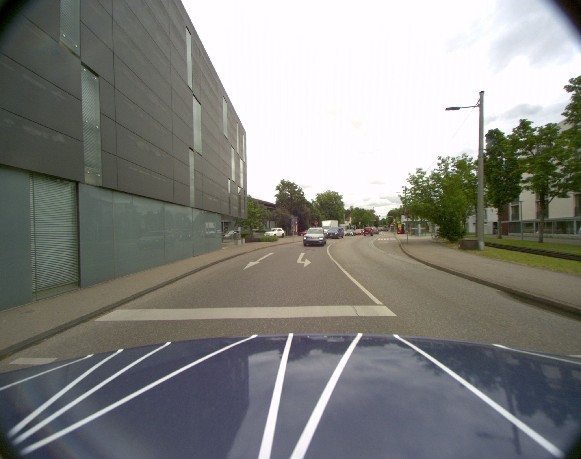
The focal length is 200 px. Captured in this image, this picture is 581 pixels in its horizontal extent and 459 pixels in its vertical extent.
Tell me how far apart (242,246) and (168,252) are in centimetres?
1051

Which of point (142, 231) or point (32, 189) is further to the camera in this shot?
point (142, 231)

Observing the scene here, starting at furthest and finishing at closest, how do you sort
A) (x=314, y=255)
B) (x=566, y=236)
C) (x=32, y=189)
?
(x=566, y=236) → (x=314, y=255) → (x=32, y=189)

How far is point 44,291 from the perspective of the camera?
4694 mm

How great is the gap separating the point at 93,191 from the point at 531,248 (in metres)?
25.5

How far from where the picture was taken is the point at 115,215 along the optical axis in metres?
6.50

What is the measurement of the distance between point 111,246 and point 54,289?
5.63 ft

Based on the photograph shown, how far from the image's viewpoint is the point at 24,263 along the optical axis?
4.31 m

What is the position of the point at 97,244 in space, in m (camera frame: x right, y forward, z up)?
(-5.61, 5.91, -0.38)

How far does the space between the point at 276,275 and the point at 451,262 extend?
8151 mm

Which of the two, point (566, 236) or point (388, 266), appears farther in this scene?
point (566, 236)

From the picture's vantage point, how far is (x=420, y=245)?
662 inches

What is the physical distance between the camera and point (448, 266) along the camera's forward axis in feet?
27.7

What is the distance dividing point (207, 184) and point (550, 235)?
122 feet

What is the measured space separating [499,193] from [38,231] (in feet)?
110

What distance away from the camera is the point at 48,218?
4833 mm

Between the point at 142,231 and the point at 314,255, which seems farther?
the point at 314,255

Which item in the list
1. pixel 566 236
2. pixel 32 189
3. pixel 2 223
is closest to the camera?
pixel 2 223

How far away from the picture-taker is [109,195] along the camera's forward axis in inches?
249

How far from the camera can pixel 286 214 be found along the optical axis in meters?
41.7

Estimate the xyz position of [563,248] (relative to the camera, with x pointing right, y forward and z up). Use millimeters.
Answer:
(18408, 13811, -1135)

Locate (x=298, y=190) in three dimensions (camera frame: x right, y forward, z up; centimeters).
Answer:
(171, 4835, 982)

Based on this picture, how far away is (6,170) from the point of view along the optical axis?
13.0 ft
